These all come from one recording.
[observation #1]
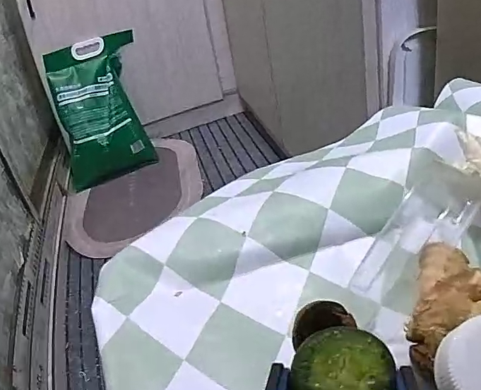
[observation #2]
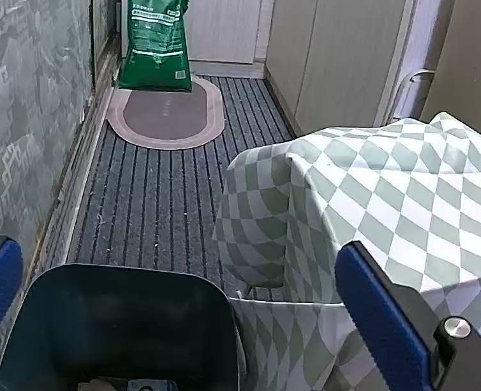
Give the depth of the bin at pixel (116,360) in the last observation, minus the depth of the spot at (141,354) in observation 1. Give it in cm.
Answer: 39.1
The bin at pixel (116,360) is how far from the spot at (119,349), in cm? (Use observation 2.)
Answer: 3.7
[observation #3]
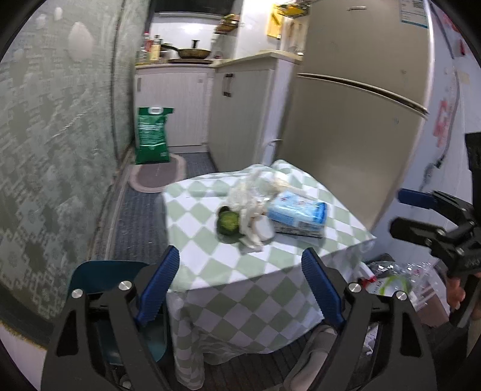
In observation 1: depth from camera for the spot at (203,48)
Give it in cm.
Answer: 130.0
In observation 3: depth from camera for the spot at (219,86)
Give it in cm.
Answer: 101.5
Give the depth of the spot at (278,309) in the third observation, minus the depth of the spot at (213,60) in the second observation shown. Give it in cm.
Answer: -130.3
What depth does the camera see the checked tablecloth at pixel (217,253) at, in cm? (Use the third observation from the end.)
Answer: 17.6
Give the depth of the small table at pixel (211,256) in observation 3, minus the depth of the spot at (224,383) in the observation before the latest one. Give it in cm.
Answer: -20.0
